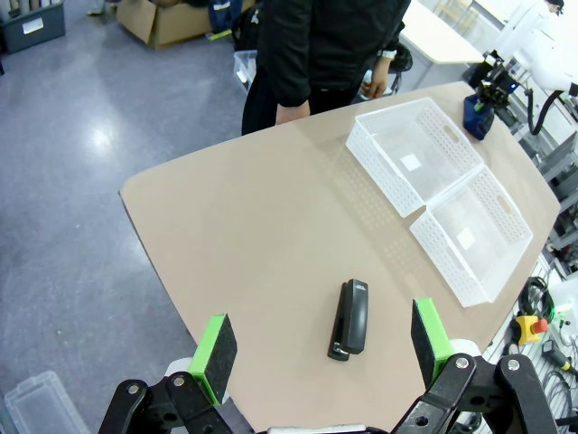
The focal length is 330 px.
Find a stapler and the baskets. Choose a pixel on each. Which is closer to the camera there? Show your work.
Stapler: at (351, 318), depth ≈ 43.4 cm
Baskets: at (375, 174), depth ≈ 62.1 cm
Comparison: 43.4 < 62.1
Closer to the camera: stapler
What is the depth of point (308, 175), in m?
0.588
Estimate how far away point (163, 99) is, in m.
1.716
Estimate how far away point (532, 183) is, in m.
0.876
